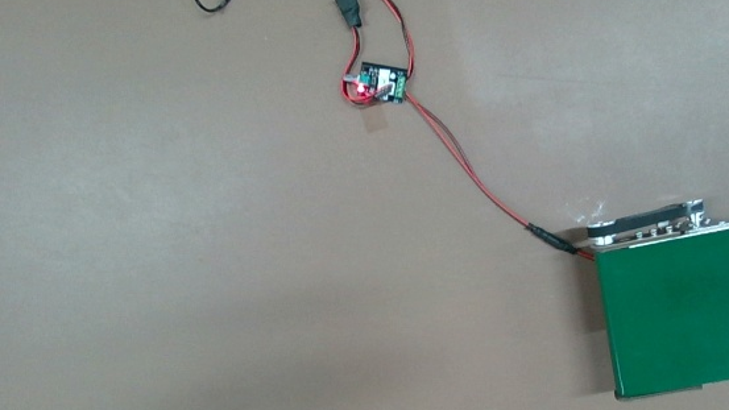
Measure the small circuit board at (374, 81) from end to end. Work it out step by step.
Physical size: about 5.1 cm
Edge pixels: (357, 78), (405, 87)
Size in pixels = sqrt((405 - 357)^2 + (87 - 78)^2) = 49 px
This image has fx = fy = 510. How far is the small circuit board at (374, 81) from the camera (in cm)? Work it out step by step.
Distance = focal length * physical size / size in pixels = 510 * 5.1 / 49 = 53.1 cm
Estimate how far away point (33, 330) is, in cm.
59.8
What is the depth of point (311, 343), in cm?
58.3
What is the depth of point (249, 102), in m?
0.547
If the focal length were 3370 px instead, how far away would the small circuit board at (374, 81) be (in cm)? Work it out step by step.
Distance = focal length * physical size / size in pixels = 3370 * 5.1 / 49 = 350.8 cm
